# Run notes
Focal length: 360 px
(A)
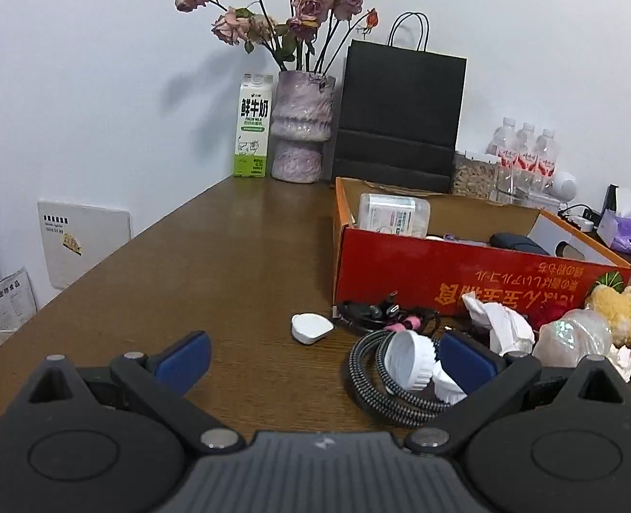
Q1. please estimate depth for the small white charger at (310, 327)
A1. 26.1 centimeters

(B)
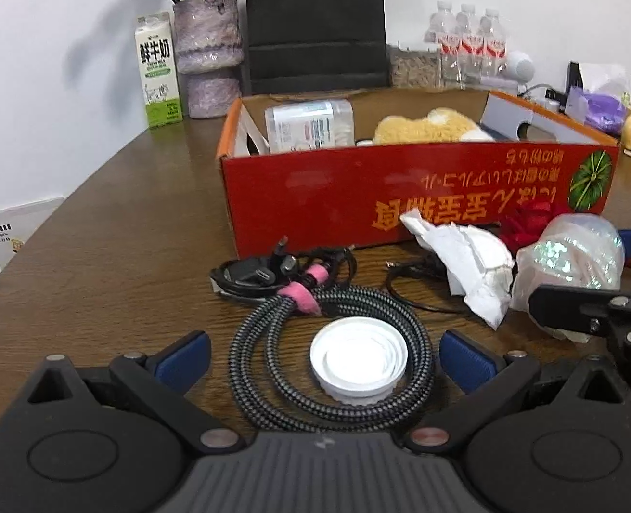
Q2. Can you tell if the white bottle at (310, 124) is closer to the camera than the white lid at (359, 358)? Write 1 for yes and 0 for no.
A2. 0

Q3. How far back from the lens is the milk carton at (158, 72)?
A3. 58.9 centimeters

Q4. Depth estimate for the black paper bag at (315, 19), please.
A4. 55.2 centimeters

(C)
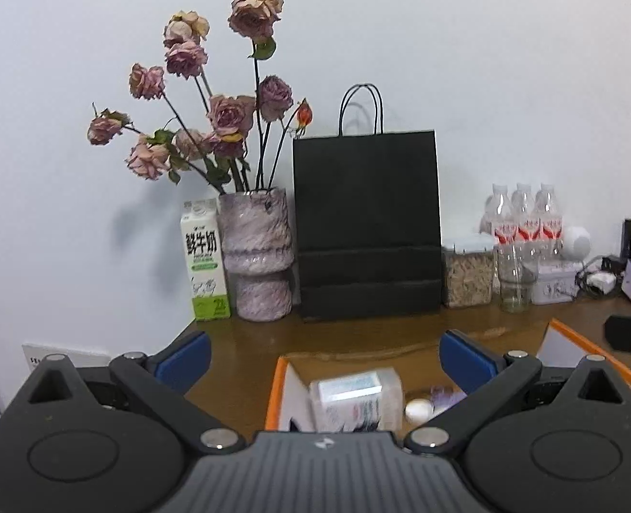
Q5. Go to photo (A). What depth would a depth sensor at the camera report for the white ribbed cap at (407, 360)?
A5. 20.6 centimeters

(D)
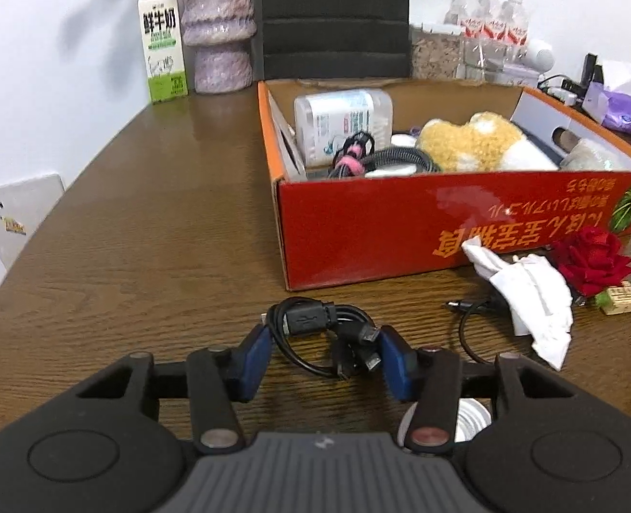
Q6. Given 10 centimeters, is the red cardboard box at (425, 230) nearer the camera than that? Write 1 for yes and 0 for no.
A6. 0

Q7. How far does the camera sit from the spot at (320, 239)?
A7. 18.5 centimeters

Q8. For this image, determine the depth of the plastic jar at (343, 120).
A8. 29.6 centimeters

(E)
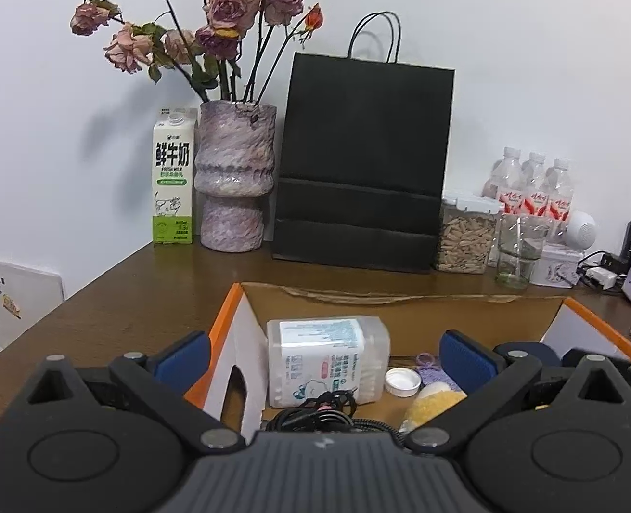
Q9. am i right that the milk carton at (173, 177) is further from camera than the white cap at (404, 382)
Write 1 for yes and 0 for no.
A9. 1

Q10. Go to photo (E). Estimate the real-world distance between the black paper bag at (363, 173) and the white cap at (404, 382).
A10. 34.6 centimeters

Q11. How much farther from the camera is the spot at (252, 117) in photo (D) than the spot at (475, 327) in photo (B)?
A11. 29.5 centimeters

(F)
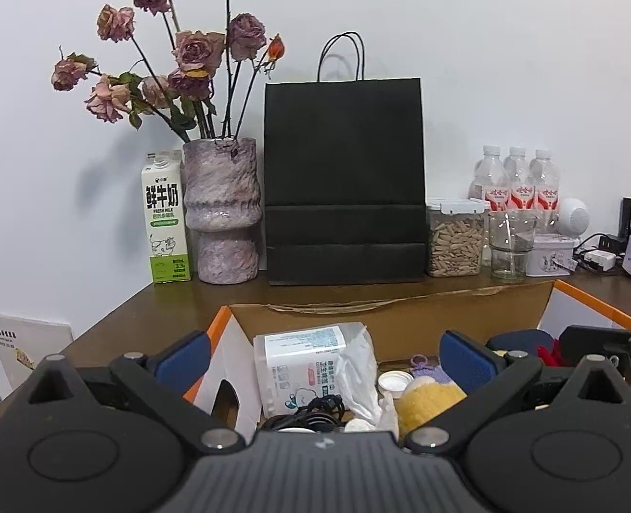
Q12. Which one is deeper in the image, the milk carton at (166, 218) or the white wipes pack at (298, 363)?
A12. the milk carton

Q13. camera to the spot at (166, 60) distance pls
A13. 61.6 centimeters

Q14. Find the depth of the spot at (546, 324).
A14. 31.4 centimeters

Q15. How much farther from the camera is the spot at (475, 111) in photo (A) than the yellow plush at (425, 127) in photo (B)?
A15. 48.3 centimeters

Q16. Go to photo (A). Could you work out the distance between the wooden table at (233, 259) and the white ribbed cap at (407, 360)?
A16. 23.5 centimeters

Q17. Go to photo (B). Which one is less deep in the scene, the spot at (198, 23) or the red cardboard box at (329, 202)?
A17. the red cardboard box at (329, 202)

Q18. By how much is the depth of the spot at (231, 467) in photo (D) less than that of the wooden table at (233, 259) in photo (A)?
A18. 33.1 centimeters

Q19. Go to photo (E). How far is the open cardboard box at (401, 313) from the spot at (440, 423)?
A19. 24.7 centimeters

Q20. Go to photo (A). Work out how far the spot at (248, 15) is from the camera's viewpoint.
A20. 60.0 centimeters

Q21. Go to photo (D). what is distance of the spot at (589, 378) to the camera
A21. 14.9 centimeters

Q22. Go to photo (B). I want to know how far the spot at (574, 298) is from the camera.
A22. 11.6 centimeters

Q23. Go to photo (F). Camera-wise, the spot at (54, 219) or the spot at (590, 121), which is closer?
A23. the spot at (590, 121)

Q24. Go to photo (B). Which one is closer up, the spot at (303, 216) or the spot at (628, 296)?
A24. the spot at (628, 296)

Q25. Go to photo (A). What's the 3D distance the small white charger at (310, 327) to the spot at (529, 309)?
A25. 21.8 centimeters

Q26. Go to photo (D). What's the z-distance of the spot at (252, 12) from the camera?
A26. 52.3 centimeters

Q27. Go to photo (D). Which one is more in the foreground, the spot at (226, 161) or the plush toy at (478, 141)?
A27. the plush toy at (478, 141)

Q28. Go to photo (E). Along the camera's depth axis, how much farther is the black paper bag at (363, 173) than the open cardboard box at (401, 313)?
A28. 22.9 centimeters

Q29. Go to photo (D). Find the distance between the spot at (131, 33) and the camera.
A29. 57.5 centimeters

